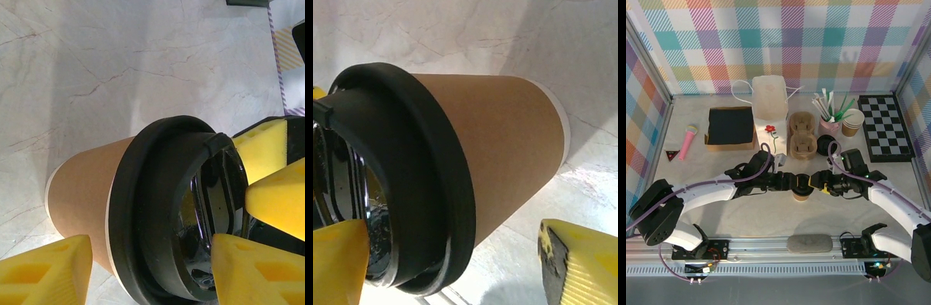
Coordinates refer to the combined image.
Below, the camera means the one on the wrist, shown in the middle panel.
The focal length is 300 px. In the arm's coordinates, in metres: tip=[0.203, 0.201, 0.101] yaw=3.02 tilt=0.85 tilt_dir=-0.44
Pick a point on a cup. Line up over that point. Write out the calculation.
Cup: at (504, 134)
Going straight down, the gripper lands at: (452, 235)
Gap right in the picture ~ -0.006 m (as if seen from straight overhead; perspective puts the point's pixel right of the landing spot)
Gap up in the picture ~ 0.024 m
Picture right, in the arm's axes = (cos(yaw), sin(yaw)) = (cos(3.02), sin(3.02)) = (-0.993, 0.121)
Picture up, in the arm's axes = (-sin(yaw), cos(yaw)) = (-0.121, -0.993)
Move = gap right * picture right + gap up * picture up = -0.006 * (-0.993, 0.121) + 0.024 * (-0.121, -0.993) = (0.003, -0.025) m
Goal = tip + move = (0.203, 0.201) + (0.003, -0.025) = (0.206, 0.176) m
Length of the move = sqrt(0.003**2 + (-0.025)**2) = 0.025 m
Lined up already (within 0.02 m)? 0.025 >= 0.02, so no
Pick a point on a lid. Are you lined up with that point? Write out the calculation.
Lid: at (397, 167)
Going straight down, the gripper lands at: (452, 235)
Gap right in the picture ~ -0.006 m
Gap up in the picture ~ 0.024 m
Picture right, in the arm's axes = (cos(yaw), sin(yaw)) = (cos(3.02), sin(3.02)) = (-0.993, 0.121)
Picture up, in the arm's axes = (-sin(yaw), cos(yaw)) = (-0.121, -0.993)
Move = gap right * picture right + gap up * picture up = -0.006 * (-0.993, 0.121) + 0.024 * (-0.121, -0.993) = (0.003, -0.025) m
Goal = tip + move = (0.203, 0.201) + (0.003, -0.025) = (0.206, 0.176) m
Length of the move = sqrt(0.003**2 + (-0.025)**2) = 0.025 m
Lined up (within 0.02 m)? 0.025 >= 0.02, so no
